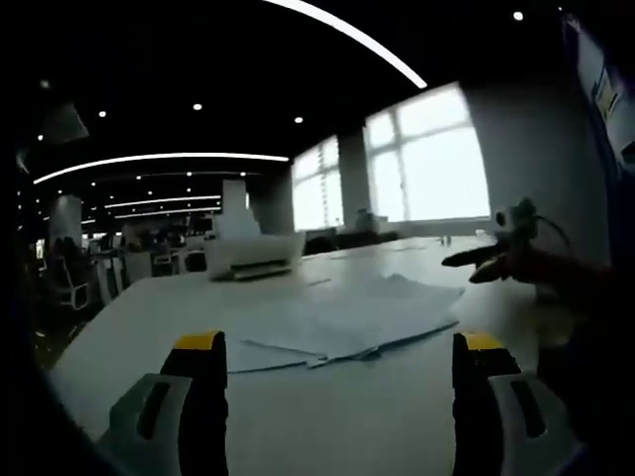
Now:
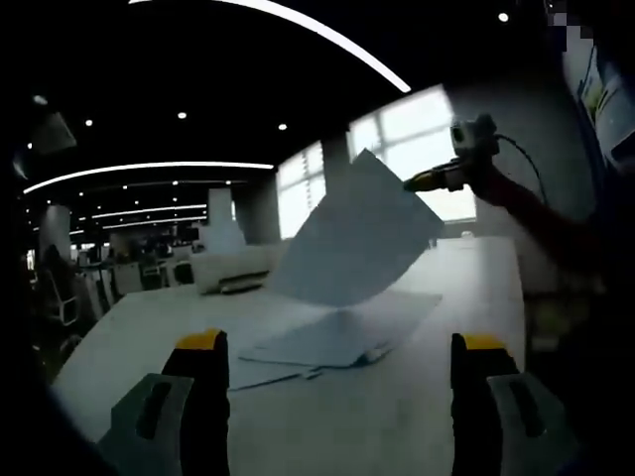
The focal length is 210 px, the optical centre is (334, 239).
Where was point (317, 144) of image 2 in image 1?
[333, 138]
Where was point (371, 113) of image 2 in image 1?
[387, 109]
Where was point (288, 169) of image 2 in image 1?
[303, 161]
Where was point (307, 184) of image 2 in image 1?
[322, 178]
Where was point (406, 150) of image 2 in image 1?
[422, 146]
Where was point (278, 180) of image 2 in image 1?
[293, 173]
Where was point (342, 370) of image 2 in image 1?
[350, 361]
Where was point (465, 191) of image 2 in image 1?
[479, 189]
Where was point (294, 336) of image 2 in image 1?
[303, 325]
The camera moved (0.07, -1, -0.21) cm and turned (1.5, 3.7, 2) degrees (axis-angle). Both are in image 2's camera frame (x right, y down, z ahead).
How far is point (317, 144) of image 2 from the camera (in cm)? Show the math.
In image 1: (333, 138)
Lens distortion: too large to triangulate
Estimated depth: about 377.1 cm
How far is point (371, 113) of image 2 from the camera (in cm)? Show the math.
In image 1: (387, 109)
Lens distortion: too large to triangulate
Estimated depth: about 283.3 cm
